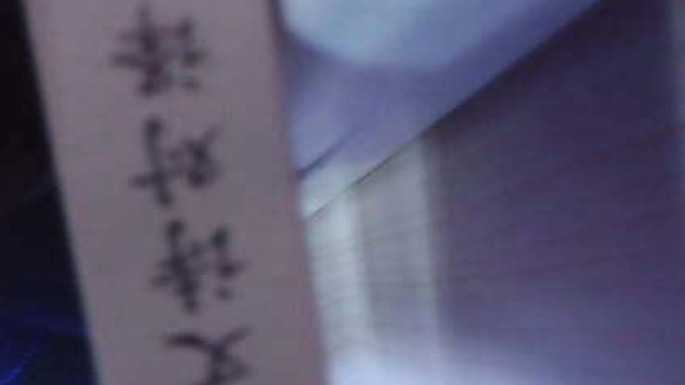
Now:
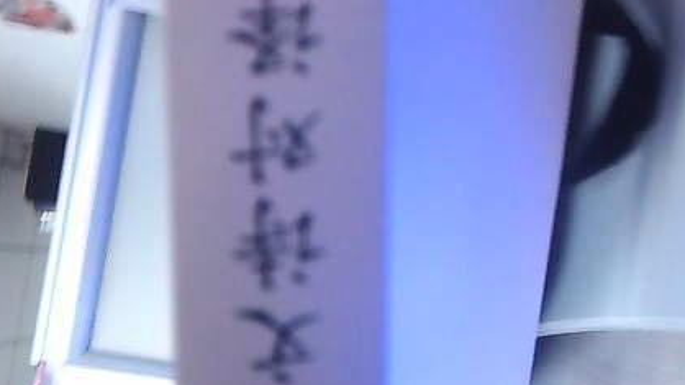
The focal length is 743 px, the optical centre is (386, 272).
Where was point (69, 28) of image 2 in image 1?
out of view
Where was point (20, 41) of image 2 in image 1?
out of view
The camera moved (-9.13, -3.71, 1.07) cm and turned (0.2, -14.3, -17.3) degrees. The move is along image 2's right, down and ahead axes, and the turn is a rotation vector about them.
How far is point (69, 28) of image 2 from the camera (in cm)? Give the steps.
Same point in image 1: out of view, so can't triangulate
Estimated depth: about 180.4 cm
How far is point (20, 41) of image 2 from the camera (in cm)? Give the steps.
Same point in image 1: out of view, so can't triangulate
Estimated depth: about 203.9 cm
